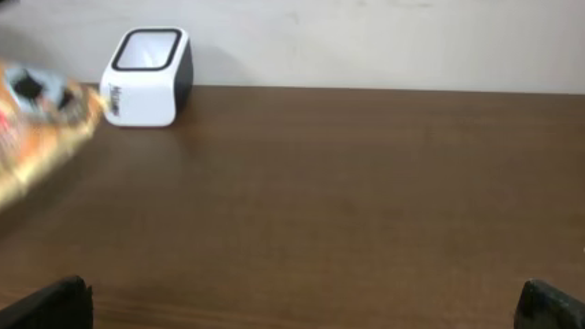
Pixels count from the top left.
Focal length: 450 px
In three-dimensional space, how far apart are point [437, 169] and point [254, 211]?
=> 0.188 meters
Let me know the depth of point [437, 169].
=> 0.441 meters
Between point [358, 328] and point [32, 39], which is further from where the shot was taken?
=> point [32, 39]
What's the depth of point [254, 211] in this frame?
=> 0.394 meters
